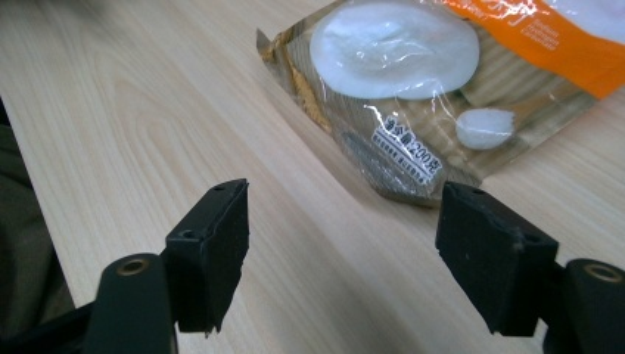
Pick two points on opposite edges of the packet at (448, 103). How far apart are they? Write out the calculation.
Physical span ≈ 13.7 cm
Endpoints: (298, 103), (593, 103)
Span in the image = 593 - 298 = 295 px
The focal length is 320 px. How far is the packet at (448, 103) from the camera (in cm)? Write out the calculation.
Depth = focal length * physical span / span in the image = 320 * 13.7 / 295 = 14.9 cm
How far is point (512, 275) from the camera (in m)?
0.07
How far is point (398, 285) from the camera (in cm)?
13.0
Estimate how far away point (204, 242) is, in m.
0.07
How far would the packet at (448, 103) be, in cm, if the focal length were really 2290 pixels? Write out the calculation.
Depth = focal length * physical span / span in the image = 2290 * 13.7 / 295 = 106.3 cm
